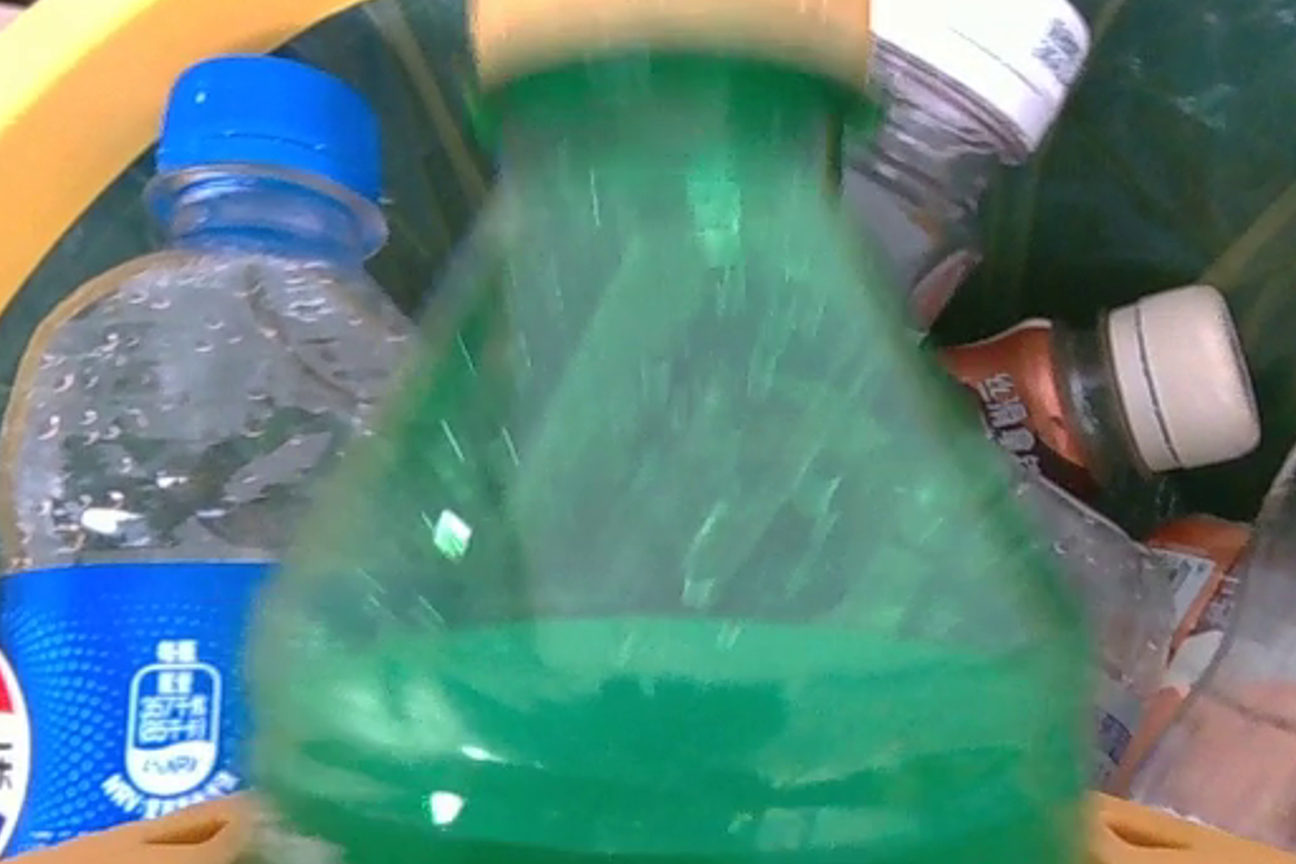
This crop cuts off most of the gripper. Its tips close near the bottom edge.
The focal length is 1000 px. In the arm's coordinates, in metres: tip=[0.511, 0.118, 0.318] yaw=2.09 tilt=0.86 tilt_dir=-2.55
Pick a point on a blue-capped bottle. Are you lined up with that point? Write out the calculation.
Blue-capped bottle: pixel (183, 504)
Where the gripper would land if lowered straight down: (666, 830)
Offset right in the image ≈ -0.055 m
Offset up in the image ≈ 0.035 m
Image right, in the arm's axes = (cos(yaw), sin(yaw)) = (cos(2.09), sin(2.09)) = (-0.496, 0.868)
Image up, in the arm's axes = (-sin(yaw), cos(yaw)) = (-0.868, -0.496)
Move = offset right * image right + offset up * image up = -0.055 * (-0.496, 0.868) + 0.035 * (-0.868, -0.496) = (-0.003, -0.065) m
New position = tip + move = (0.511, 0.118) + (-0.003, -0.065) = (0.508, 0.053) m
Distance to move = sqrt((-0.003)^2 + (-0.065)^2) = 0.065 m
Lined up (within 0.02 m)? 0.065 >= 0.02, so no
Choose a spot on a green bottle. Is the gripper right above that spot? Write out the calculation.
Green bottle: pixel (665, 627)
Where the gripper would land if lowered straight down: (666, 830)
Offset right in the image ≈ 0.003 m
Offset up in the image ≈ 0.011 m
Image right, in the arm's axes = (cos(yaw), sin(yaw)) = (cos(2.09), sin(2.09)) = (-0.496, 0.868)
Image up, in the arm's axes = (-sin(yaw), cos(yaw)) = (-0.868, -0.496)
Move = offset right * image right + offset up * image up = 0.003 * (-0.496, 0.868) + 0.011 * (-0.868, -0.496) = (-0.011, -0.003) m
New position = tip + move = (0.511, 0.118) + (-0.011, -0.003) = (0.500, 0.115) m
Distance to move = sqrt((-0.011)^2 + (-0.003)^2) = 0.011 m
Lined up (within 0.02 m)? 0.011 < 0.02, so yes
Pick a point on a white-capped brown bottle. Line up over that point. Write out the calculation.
White-capped brown bottle: pixel (1122, 387)
Where the gripper would land if lowered straight down: (666, 830)
Offset right in the image ≈ 0.075 m
Offset up in the image ≈ 0.077 m
Image right, in the arm's axes = (cos(yaw), sin(yaw)) = (cos(2.09), sin(2.09)) = (-0.496, 0.868)
Image up, in the arm's axes = (-sin(yaw), cos(yaw)) = (-0.868, -0.496)
Move = offset right * image right + offset up * image up = 0.075 * (-0.496, 0.868) + 0.077 * (-0.868, -0.496) = (-0.104, 0.027) m
New position = tip + move = (0.511, 0.118) + (-0.104, 0.027) = (0.407, 0.145) m
Distance to move = sqrt((-0.104)^2 + 0.027^2) = 0.107 m
Lined up before the move (within 0.02 m)? 0.107 >= 0.02, so no
